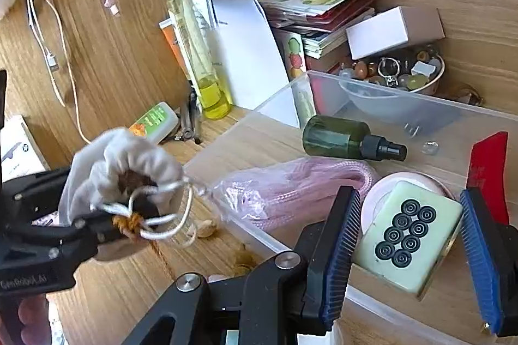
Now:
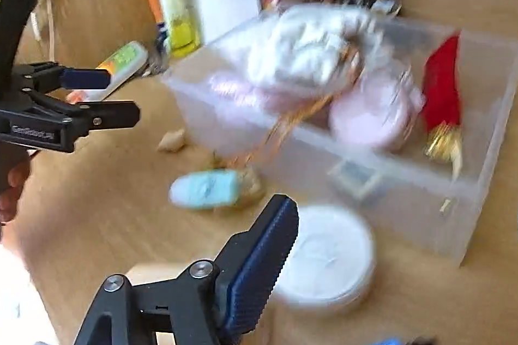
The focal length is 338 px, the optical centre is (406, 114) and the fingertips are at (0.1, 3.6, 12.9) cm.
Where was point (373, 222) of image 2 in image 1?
out of view
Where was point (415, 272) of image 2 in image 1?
out of view
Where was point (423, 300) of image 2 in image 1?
out of view
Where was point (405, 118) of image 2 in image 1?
[445, 240]
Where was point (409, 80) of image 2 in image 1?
[451, 179]
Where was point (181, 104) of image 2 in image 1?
[205, 201]
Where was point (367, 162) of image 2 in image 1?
[395, 323]
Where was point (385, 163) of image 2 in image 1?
[417, 324]
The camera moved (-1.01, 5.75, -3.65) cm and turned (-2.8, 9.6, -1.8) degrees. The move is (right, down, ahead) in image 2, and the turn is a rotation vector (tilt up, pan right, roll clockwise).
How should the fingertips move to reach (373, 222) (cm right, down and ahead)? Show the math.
Same point in image 1: out of view, so can't triangulate
Estimated depth ≈ 20.6 cm
Right of the camera ≈ -2.1 cm
Down from the camera ≈ 6.9 cm
From the fingertips = (right, down, depth) - fingertips = (-2.1, 6.9, 20.6) - (0.1, 3.6, 12.9) = (-2.2, 3.3, 7.7) cm
Would the fingertips close on that exact spot? no
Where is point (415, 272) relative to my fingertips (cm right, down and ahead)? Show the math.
Same point in image 1: out of view, so can't triangulate
Estimated depth ≈ 19.2 cm
Right of the camera ≈ 0.5 cm
Down from the camera ≈ 9.7 cm
From the fingertips = (right, down, depth) - fingertips = (0.5, 9.7, 19.2) - (0.1, 3.6, 12.9) = (0.4, 6.1, 6.3) cm
Would the fingertips close on that exact spot? no
